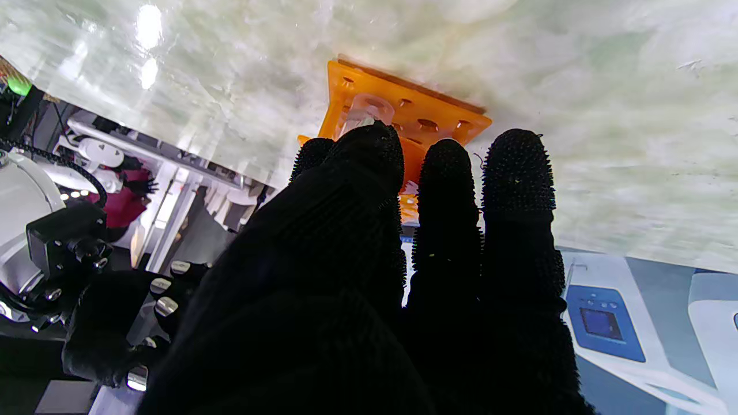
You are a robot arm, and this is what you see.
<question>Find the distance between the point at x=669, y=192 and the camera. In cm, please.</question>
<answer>20.4 centimetres</answer>
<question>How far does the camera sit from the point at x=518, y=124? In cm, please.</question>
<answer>18.6 centimetres</answer>
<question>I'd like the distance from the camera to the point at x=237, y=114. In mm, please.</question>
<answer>349 millimetres</answer>
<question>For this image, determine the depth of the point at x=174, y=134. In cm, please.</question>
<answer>59.1 centimetres</answer>
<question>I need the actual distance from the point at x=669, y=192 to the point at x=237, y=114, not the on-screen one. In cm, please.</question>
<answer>38.3 centimetres</answer>
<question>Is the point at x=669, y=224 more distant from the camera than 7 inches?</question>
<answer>yep</answer>
